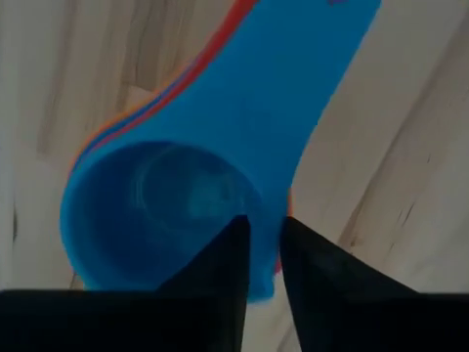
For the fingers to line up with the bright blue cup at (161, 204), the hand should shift 1.8 inches to the left.
